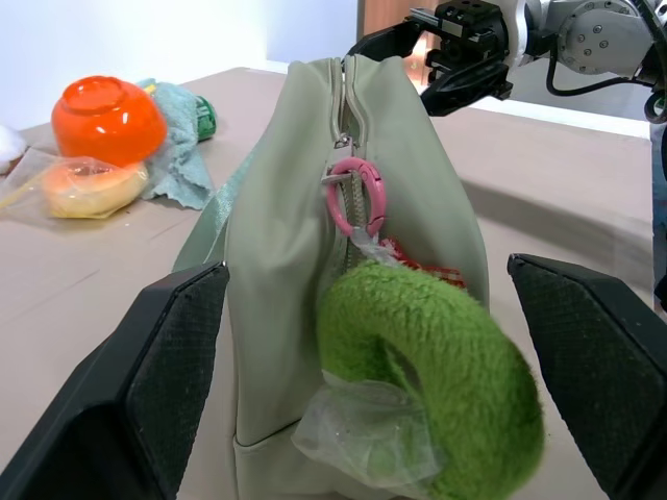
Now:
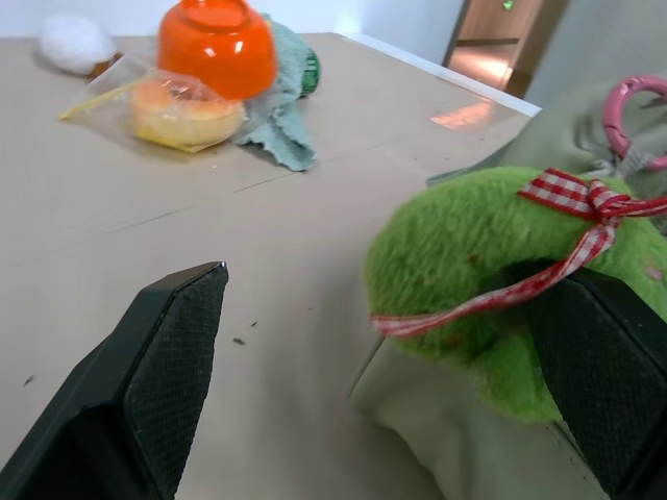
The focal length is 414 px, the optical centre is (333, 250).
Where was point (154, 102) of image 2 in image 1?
[62, 184]
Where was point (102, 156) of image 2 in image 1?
[27, 242]
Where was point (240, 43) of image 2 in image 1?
[125, 114]
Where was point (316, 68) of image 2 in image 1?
[209, 112]
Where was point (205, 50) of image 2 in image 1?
[96, 129]
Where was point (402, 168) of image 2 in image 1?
hidden
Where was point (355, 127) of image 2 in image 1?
hidden
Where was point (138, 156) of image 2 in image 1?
[58, 234]
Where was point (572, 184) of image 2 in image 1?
moved
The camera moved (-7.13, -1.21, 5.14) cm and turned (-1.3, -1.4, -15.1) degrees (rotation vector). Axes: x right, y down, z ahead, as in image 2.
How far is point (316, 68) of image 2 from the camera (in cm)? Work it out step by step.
Same point in image 1: (209, 112)
Lens distortion: small
Without the rotation = (209, 112) rotated by (1.3, 1.4, 15.1) degrees = (260, 76)
Shift in x = 260 - 316 = -56 px
Pixels from centre = 260 - 333 = -73 px
Depth = (focal length * move right - pixels from centre * move ahead) / shift = (414 * (-7.13) - (-73) * 5.14) / (-56) = (-2951.82 - (-375.22)) / (-56) = -2576.6 / (-56) = 46.0 cm
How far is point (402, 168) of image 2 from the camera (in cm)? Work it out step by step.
Same point in image 1: hidden, so can't triangulate
Depth ≈ 40.7 cm
